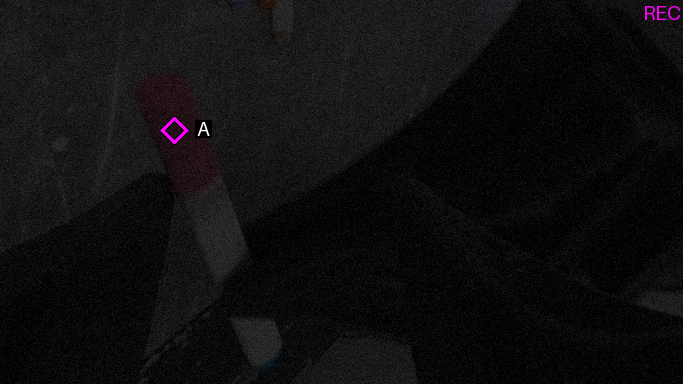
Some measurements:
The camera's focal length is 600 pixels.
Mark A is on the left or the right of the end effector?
In the photo, mark A is found to the left of the gripper.
